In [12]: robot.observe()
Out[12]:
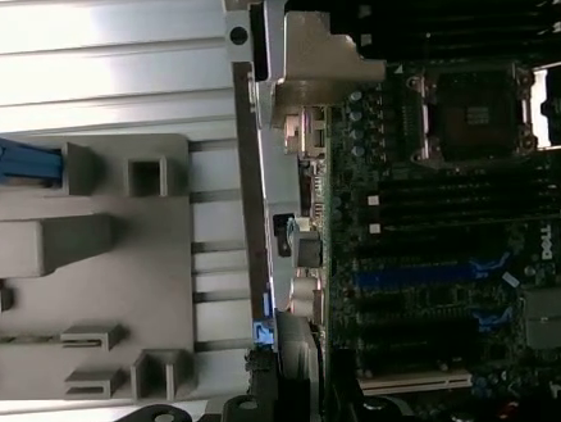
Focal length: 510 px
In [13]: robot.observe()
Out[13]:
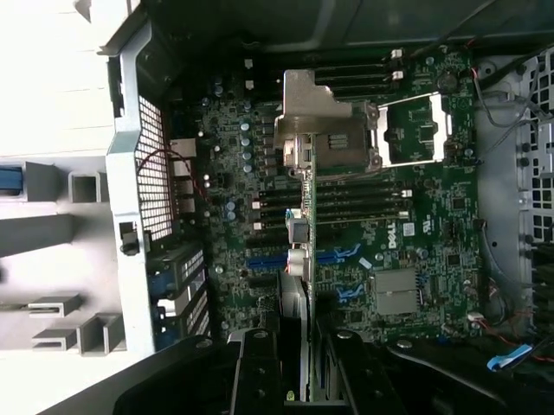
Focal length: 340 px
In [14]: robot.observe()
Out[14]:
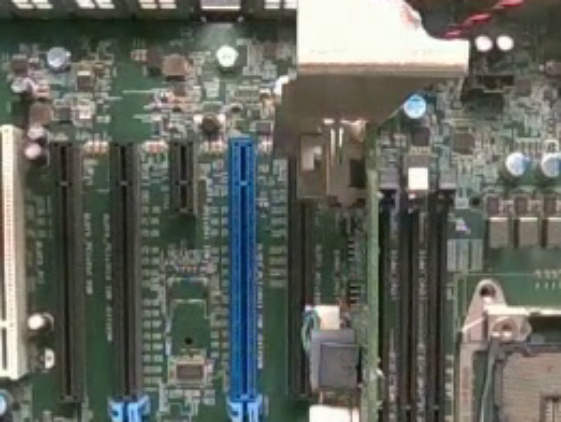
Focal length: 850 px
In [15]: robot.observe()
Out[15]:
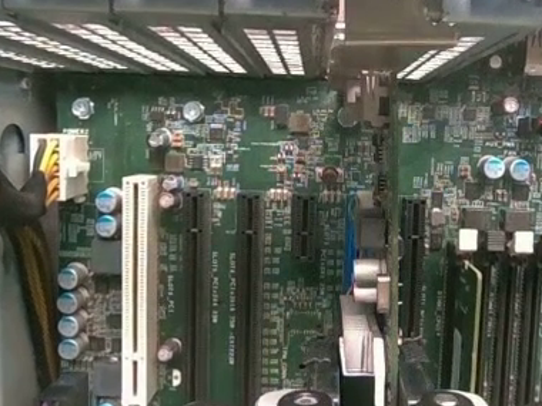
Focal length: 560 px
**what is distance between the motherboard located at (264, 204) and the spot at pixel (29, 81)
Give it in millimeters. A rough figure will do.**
Straight line: 97 millimetres.

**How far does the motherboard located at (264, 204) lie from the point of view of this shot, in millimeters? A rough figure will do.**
It's roughly 217 millimetres from the lens.

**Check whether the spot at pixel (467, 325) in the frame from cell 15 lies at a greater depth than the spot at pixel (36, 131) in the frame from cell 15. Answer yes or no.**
No.

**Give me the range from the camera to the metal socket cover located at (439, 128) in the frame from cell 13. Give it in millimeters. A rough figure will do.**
The camera is 296 millimetres from the metal socket cover located at (439, 128) in the frame from cell 13.

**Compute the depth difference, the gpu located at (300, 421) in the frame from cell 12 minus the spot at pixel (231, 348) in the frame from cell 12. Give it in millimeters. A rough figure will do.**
Roughly -268 millimetres.

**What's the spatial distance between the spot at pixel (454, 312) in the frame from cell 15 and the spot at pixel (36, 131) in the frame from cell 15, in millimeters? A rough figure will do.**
Straight line: 171 millimetres.

